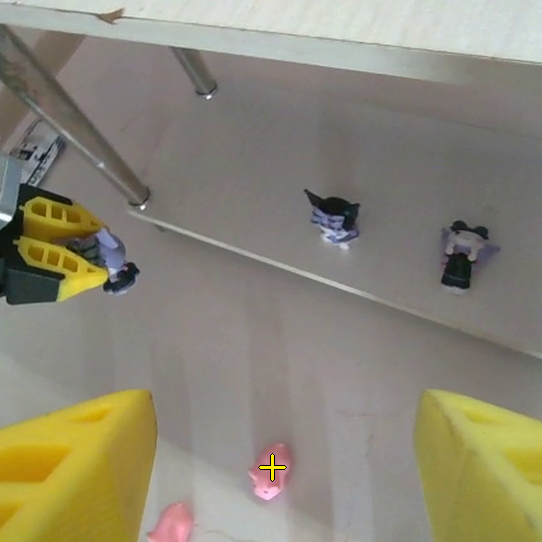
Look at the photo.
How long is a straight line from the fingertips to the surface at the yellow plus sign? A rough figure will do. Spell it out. Thirty-eight centimetres
